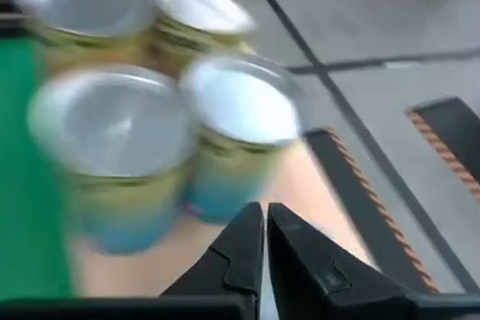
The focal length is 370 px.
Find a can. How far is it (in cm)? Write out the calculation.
Location: (109, 118)
Opposite edges: (65, 178), (193, 123)
Apparent size = sqrt((193 - 65)^2 + (178 - 123)^2) = 139 px
Physical size ≈ 6.3 cm
Distance = focal length * physical size / apparent size = 370 * 6.3 / 139 = 16.8 cm
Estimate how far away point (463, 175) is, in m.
1.769
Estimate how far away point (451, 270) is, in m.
1.432
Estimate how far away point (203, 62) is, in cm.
20.9
